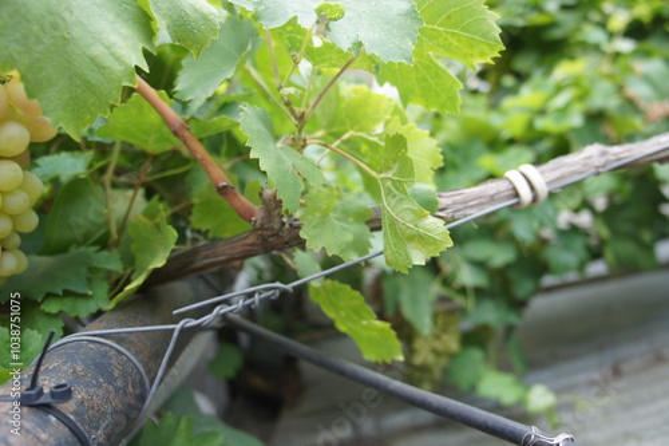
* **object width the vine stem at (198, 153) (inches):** 0.3
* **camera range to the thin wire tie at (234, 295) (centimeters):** 48.3
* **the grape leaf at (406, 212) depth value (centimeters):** 47.4
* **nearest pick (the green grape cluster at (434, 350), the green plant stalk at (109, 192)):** green plant stalk
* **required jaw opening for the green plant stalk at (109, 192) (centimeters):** 0.4
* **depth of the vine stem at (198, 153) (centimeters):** 51.2
